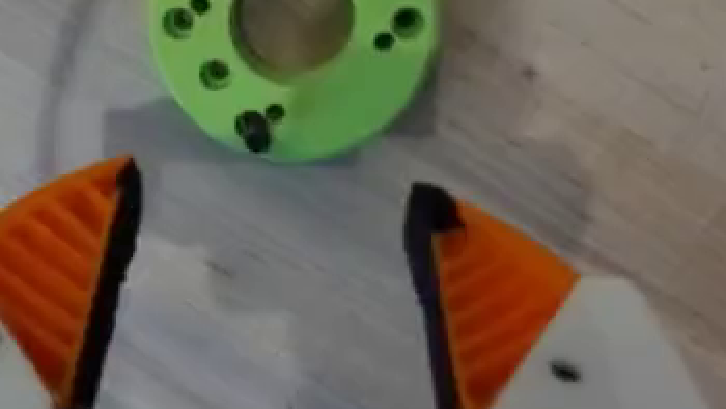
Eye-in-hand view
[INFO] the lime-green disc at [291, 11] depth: 24 centimeters
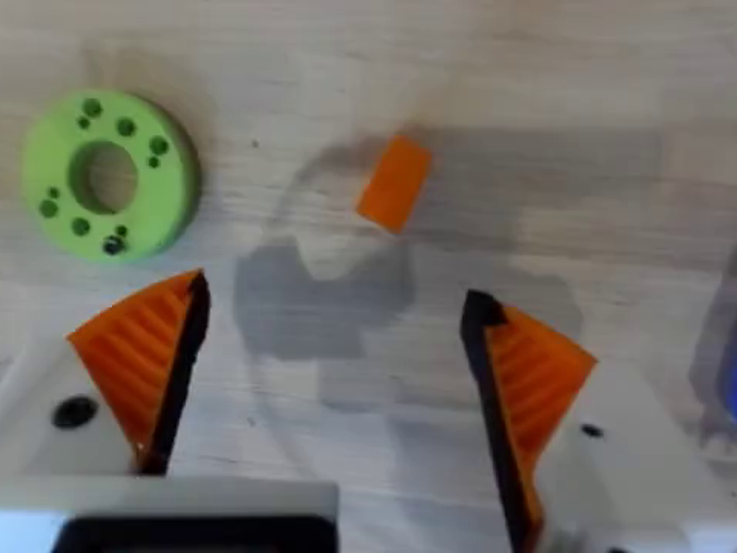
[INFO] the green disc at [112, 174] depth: 30 centimeters
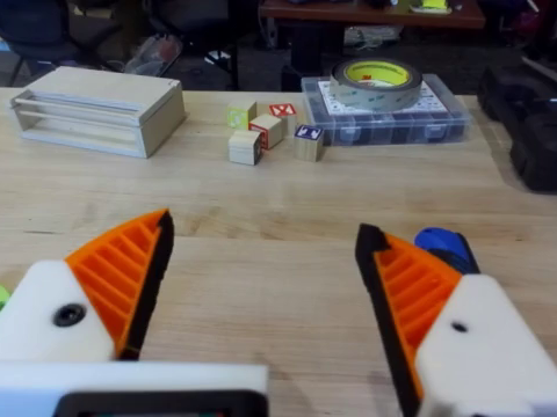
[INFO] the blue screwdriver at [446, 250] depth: 35 centimeters
